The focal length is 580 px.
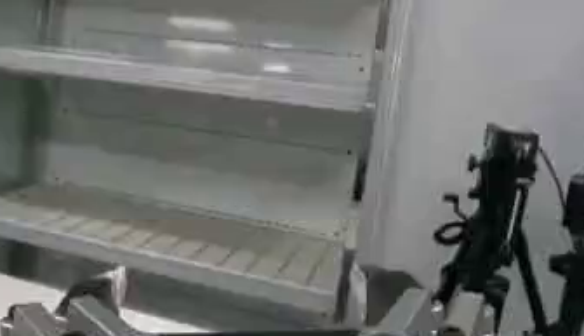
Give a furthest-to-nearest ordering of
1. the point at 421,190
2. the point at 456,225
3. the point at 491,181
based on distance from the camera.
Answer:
the point at 421,190
the point at 456,225
the point at 491,181

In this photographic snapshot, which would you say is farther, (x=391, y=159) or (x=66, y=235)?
(x=391, y=159)

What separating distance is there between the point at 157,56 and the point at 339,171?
1.842 feet

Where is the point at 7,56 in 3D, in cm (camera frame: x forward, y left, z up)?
(116.7, 60.8, 23.7)

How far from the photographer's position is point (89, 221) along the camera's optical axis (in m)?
1.279

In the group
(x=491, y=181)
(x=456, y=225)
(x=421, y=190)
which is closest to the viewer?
(x=491, y=181)

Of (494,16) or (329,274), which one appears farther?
(494,16)

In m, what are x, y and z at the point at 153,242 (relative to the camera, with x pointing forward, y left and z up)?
(1.203, 0.296, -0.159)

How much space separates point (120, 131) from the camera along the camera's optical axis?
1510mm

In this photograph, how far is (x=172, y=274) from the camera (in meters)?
1.113

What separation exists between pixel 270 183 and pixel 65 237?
0.508m

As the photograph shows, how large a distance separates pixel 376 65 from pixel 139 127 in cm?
80.7

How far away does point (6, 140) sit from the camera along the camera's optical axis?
1.444 m

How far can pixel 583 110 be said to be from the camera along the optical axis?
143.8cm

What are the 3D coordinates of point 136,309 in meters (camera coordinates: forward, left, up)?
(1.497, 0.415, -0.374)

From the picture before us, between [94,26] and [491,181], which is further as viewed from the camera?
[94,26]

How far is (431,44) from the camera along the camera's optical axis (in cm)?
146.6

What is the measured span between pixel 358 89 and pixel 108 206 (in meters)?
0.742

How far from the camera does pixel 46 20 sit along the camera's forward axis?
4.919ft

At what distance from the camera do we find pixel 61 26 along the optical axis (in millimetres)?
1528

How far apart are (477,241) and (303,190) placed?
1.496ft

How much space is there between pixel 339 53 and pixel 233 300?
66.0cm

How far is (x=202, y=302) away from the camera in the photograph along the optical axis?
4.808 ft
